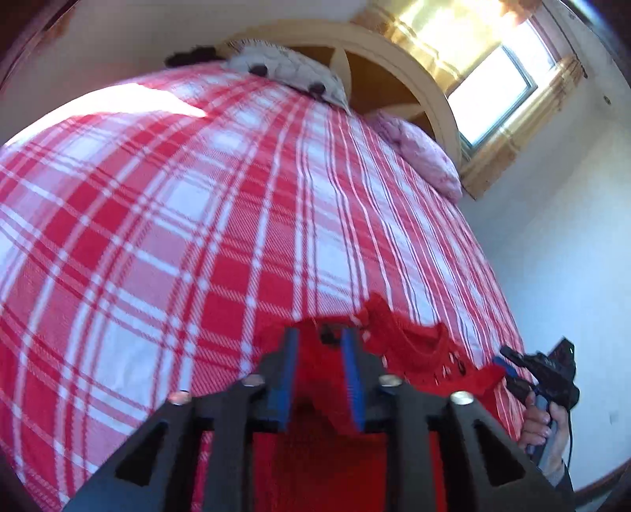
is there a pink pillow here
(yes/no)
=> Yes
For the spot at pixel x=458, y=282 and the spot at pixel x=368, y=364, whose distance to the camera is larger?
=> spot at pixel x=458, y=282
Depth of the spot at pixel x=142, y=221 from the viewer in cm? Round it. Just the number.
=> 17
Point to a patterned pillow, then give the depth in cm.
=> x=292, y=75, 74 cm
